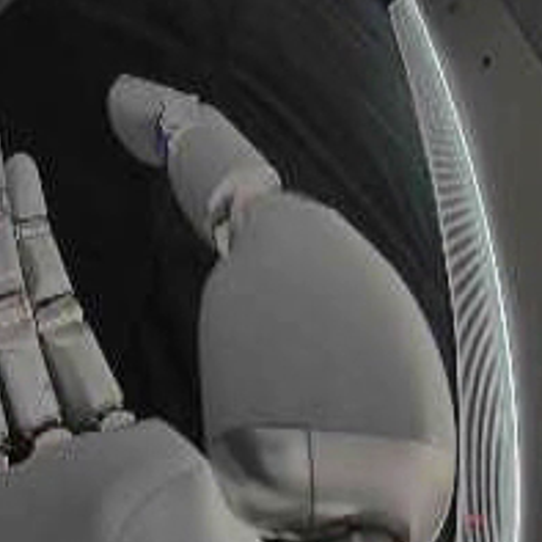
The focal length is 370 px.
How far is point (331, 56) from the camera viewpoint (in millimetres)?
1637

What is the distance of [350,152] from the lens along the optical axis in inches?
57.56

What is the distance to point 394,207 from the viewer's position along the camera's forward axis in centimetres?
160.4

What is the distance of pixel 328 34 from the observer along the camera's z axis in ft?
5.63

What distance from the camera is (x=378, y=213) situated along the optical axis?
1478 mm

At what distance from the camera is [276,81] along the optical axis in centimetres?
125.2

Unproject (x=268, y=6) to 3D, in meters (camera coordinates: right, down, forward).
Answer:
(0.037, -0.864, 1.394)

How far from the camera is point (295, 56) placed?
1.41 m

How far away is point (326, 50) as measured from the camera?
1.62 m

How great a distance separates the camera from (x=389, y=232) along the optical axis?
1.50 m
